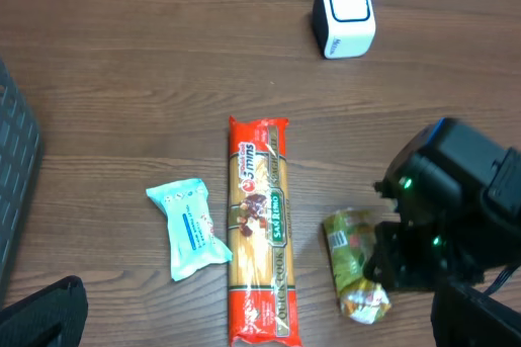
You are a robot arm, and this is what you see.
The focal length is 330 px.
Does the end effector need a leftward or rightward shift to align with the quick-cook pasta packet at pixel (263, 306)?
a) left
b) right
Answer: b
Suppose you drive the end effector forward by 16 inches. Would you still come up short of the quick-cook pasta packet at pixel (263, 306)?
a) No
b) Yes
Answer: a
